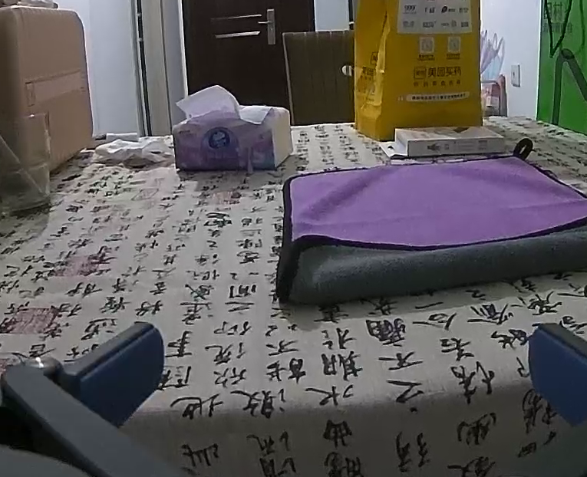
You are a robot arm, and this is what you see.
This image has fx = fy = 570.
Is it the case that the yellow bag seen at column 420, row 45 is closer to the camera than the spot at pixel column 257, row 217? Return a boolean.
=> false
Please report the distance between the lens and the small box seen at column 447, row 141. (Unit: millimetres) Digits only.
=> 693
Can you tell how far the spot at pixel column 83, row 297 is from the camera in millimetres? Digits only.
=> 378
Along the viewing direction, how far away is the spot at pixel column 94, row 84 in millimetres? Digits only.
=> 2890
